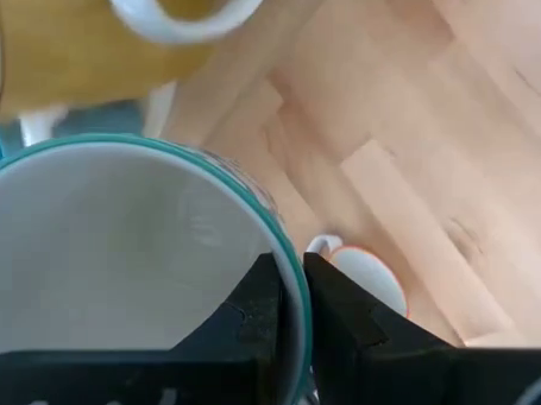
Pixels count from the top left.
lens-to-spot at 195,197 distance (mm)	122
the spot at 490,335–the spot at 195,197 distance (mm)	317
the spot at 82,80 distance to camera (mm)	161
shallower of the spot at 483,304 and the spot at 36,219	spot at 36,219
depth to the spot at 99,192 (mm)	113
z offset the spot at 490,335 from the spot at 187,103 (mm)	88
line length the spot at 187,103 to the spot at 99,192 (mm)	142
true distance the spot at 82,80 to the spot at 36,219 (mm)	82
